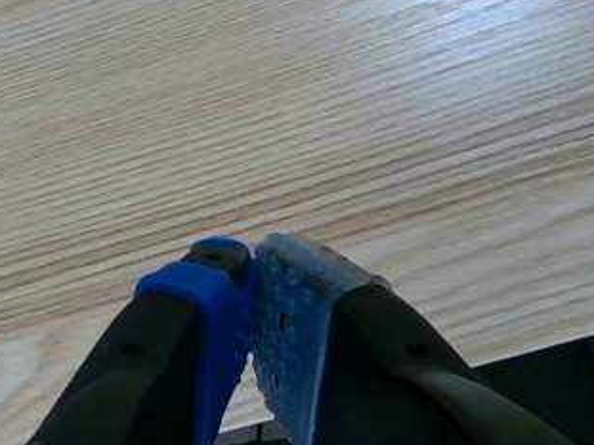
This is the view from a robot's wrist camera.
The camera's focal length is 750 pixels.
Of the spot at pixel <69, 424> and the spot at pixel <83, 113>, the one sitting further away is the spot at pixel <83, 113>.
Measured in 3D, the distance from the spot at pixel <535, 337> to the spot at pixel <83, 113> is 12 centimeters.
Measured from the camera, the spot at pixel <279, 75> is 19 centimeters away.
